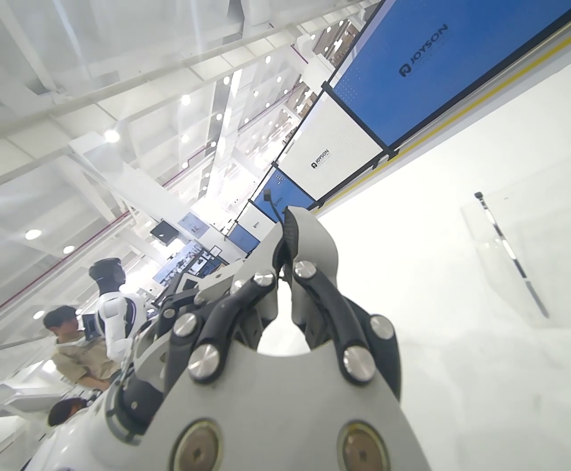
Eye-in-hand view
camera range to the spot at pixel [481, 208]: 0.2 m
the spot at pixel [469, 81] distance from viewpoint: 1.6 m
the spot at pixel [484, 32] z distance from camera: 1.4 m
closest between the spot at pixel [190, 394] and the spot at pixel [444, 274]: the spot at pixel [190, 394]
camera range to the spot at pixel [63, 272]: 4.0 m
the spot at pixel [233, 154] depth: 5.8 m
